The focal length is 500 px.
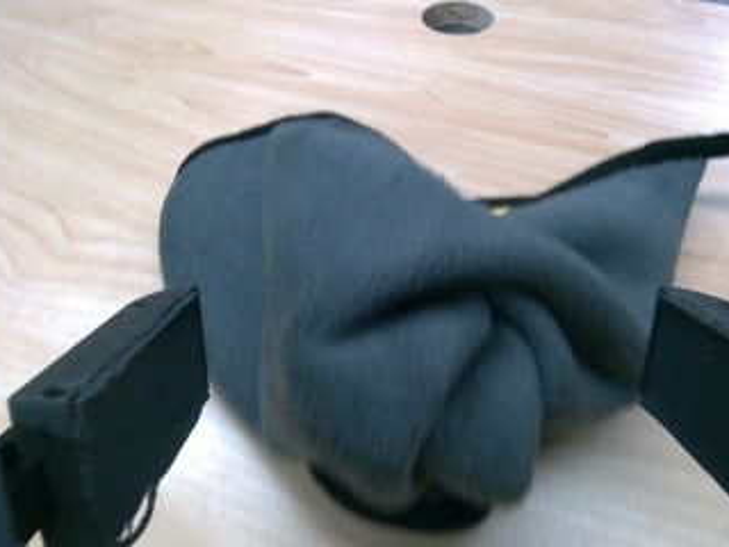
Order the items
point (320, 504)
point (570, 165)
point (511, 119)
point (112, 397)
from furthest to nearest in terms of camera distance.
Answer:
point (511, 119) → point (570, 165) → point (320, 504) → point (112, 397)

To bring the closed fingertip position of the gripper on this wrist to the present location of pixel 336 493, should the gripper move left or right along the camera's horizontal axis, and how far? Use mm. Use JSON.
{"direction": "left", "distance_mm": 21}

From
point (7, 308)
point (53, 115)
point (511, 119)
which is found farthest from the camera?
point (53, 115)

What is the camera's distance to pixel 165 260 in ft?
0.688

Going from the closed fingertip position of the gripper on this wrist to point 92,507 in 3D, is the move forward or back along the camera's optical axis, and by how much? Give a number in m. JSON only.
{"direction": "back", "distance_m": 0.051}

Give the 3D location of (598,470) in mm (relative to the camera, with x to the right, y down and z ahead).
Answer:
(75, 63, 156)

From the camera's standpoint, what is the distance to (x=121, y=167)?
0.257m

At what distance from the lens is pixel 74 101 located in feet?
0.974

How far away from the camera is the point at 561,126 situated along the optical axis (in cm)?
26.3

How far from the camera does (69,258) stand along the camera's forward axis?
0.220 meters

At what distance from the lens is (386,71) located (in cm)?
30.3

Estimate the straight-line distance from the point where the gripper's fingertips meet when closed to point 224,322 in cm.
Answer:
9.9

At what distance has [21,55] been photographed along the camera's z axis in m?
0.333

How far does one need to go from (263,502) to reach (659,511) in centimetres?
12.2

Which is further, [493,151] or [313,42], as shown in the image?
[313,42]

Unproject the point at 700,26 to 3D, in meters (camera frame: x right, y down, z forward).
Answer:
(0.226, -0.166, 0.323)

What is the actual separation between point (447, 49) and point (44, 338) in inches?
10.80

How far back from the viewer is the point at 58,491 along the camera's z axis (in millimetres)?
61

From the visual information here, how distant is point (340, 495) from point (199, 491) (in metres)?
0.045

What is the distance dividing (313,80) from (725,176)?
0.750 ft

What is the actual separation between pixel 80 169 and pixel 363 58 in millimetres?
177

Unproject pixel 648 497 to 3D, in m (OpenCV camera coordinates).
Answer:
(0.088, 0.070, 0.150)

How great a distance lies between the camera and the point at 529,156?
250 millimetres

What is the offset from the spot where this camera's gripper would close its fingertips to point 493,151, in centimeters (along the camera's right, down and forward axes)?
(5.4, -6.9, 14.2)

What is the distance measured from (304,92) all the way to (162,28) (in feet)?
0.445

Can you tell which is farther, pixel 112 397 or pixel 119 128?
pixel 119 128

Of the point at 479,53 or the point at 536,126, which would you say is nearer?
the point at 536,126
